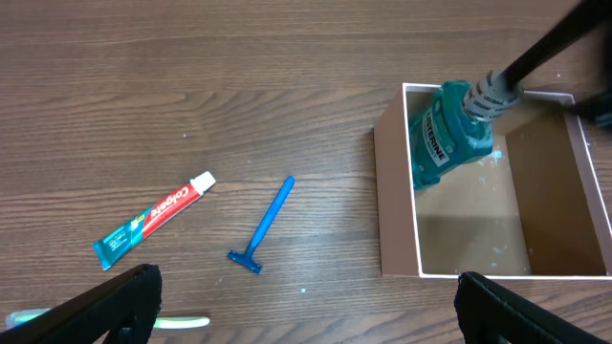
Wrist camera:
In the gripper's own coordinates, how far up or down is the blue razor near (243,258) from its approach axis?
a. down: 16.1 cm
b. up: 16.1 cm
a.
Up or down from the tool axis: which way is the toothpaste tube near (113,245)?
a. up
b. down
b.
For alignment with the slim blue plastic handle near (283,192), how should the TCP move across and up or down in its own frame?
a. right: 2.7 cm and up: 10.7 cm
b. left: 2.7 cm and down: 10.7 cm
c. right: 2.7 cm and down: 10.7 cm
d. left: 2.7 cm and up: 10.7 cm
b.
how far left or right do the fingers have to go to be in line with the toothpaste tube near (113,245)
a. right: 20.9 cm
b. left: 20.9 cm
b.
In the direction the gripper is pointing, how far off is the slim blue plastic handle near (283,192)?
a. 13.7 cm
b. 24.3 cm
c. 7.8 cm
b.
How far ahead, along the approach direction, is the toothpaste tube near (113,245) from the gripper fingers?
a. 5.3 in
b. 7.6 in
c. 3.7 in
b.
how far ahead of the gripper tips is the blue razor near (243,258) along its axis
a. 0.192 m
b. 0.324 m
a.
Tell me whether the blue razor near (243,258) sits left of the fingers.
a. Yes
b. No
a.
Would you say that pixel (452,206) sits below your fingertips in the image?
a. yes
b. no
b.
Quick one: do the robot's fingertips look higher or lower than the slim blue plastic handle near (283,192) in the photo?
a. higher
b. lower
b.
